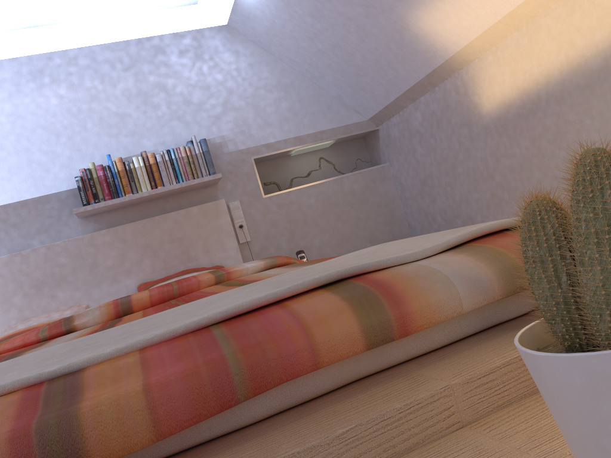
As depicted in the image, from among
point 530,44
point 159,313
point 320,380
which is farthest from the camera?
point 530,44

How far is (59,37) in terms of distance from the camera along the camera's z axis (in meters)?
3.44

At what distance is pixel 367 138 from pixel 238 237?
1.39m

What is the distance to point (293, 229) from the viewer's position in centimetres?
375

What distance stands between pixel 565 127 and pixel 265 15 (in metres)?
2.01

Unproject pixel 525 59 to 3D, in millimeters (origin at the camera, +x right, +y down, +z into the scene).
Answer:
(1050, -805, 2520)

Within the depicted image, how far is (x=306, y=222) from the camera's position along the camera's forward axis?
3787 millimetres

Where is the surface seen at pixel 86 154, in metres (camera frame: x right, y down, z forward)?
(-1.41, -0.48, 3.41)

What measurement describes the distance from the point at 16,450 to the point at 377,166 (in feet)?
11.8

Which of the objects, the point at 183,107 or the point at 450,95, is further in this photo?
the point at 183,107

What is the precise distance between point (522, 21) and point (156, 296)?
2.10 meters

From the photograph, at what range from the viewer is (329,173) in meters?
4.20

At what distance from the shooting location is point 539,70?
2462mm

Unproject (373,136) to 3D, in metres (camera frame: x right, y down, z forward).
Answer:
(0.53, -0.72, 4.15)

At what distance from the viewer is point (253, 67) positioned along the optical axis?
3797 mm

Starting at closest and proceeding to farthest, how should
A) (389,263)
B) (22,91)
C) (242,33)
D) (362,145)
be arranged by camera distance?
(389,263)
(22,91)
(242,33)
(362,145)

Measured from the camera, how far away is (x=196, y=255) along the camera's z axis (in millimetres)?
3440

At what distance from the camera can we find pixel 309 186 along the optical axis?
12.5ft

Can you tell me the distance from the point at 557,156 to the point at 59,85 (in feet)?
9.76

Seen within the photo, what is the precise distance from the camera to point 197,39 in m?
3.70

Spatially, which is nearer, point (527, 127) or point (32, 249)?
point (527, 127)

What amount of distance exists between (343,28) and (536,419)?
9.61 ft

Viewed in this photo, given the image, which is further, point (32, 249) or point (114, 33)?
point (114, 33)
